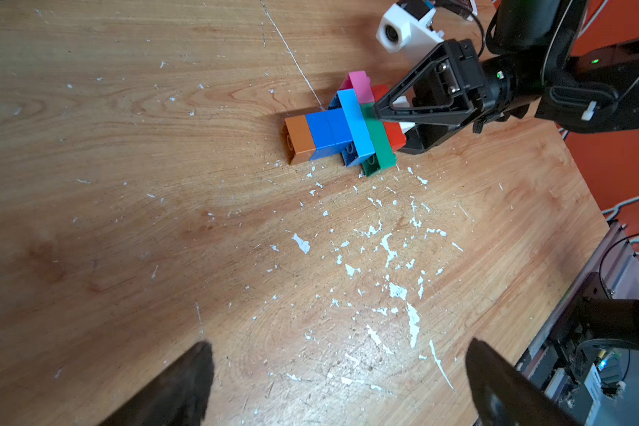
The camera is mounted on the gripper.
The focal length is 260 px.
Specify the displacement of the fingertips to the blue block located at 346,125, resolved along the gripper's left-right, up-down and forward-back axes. 0.4 inches right; 1.7 inches up; 7.7 inches forward
